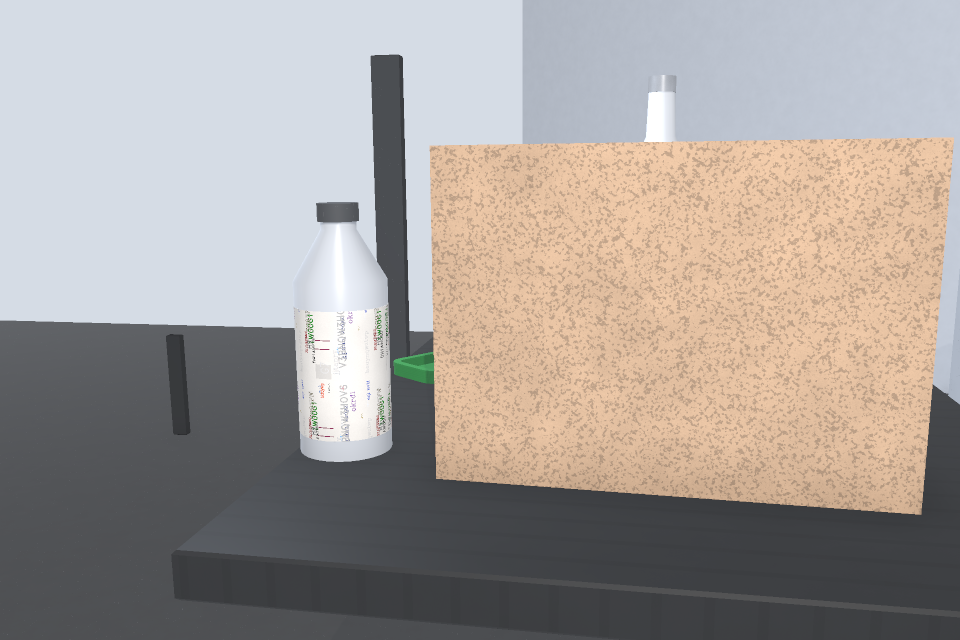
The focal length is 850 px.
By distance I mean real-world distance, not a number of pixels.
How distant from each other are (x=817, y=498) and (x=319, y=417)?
334mm

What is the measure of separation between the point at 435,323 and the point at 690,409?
17.0 centimetres

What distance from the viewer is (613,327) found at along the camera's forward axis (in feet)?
1.73

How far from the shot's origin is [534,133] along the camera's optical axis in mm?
6165

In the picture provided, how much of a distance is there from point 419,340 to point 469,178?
4.72 m

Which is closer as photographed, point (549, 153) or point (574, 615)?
point (574, 615)

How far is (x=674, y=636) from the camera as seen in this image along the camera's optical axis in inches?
16.67

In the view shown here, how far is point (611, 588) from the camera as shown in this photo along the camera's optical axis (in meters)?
0.42

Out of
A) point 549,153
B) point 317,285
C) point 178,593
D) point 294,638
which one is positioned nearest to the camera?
point 178,593

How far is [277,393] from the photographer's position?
4036 mm

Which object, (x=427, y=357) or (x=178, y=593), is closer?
(x=178, y=593)

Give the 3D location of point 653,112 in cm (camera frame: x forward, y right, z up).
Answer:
(92.1, 18.8, 22.5)

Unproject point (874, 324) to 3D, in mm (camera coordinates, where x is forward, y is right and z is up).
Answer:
(494, 229, -3)

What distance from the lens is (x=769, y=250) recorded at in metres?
0.50

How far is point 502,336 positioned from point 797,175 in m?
0.20

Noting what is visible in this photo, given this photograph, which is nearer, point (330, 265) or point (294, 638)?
point (330, 265)

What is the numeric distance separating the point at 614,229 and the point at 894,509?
0.24m

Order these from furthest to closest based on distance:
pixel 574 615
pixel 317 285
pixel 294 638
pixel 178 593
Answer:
pixel 294 638
pixel 317 285
pixel 178 593
pixel 574 615

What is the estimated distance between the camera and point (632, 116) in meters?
5.35

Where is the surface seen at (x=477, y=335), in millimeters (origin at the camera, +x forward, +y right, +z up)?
(549, -2, -10)

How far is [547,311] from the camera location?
0.54m

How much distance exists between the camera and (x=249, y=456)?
3.16 meters

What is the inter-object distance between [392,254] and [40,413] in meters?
1.73
